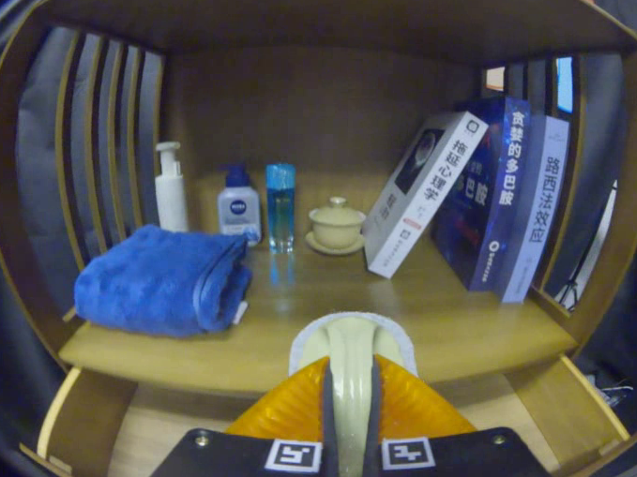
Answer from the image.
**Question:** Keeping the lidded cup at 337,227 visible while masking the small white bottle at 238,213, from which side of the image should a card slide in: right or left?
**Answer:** left

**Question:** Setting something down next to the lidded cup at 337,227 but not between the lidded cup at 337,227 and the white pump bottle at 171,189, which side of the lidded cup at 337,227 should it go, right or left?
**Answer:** right

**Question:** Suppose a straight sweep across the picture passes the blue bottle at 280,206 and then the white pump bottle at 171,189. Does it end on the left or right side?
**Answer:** left

